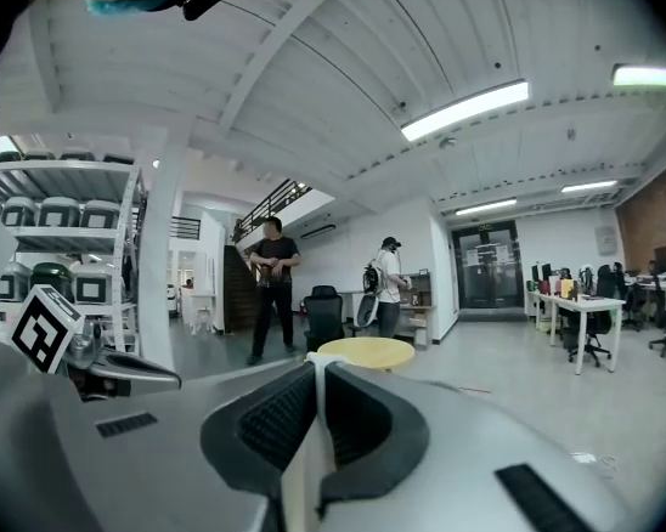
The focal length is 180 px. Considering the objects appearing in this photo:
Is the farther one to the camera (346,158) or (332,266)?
(332,266)

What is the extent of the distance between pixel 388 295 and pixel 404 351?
1.293 metres

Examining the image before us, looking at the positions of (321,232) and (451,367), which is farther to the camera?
(321,232)

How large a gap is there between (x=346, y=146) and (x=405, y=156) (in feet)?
2.614

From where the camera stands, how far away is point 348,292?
13.266 feet

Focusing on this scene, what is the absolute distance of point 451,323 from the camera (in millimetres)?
3690

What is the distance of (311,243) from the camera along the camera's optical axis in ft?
17.717

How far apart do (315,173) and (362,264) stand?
2.287 m

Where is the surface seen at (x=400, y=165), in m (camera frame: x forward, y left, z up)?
(2.292, -0.924, 1.374)

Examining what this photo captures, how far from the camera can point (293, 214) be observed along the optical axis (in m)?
4.006

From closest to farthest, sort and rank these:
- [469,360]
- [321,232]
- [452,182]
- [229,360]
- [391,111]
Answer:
[391,111]
[229,360]
[469,360]
[452,182]
[321,232]

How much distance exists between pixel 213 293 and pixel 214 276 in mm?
346

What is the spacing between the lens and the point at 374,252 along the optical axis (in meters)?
3.936

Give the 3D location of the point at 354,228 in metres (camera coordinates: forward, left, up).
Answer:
(4.393, -0.515, 0.897)

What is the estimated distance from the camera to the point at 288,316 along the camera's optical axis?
2.321 metres

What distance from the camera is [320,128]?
1.818 metres

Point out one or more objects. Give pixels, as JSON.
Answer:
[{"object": "garment", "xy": [302, 454]}]

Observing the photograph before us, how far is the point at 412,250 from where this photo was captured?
336.9 centimetres
